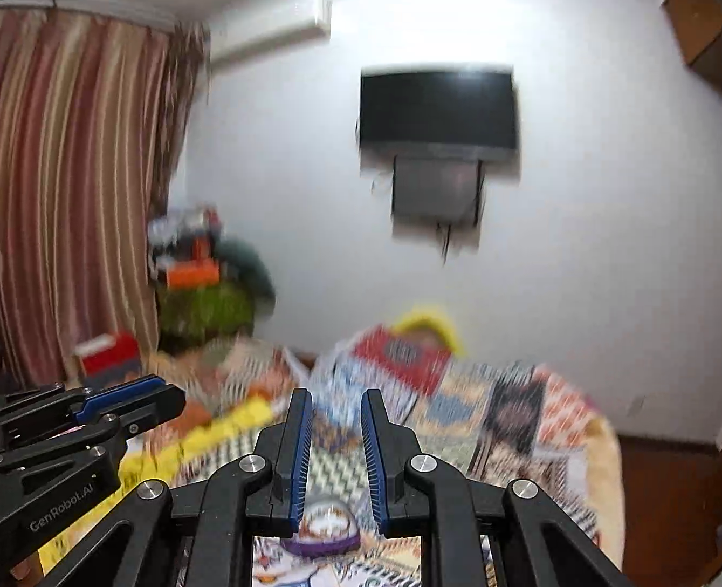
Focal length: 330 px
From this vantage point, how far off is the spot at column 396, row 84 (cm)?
135.2 cm
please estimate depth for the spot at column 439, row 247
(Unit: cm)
151.6 cm
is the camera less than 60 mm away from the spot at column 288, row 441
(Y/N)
N
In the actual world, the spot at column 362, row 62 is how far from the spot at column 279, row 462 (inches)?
73.1 in
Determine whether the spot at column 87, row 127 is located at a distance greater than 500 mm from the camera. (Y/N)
Y
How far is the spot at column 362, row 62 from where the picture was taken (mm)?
1444 mm
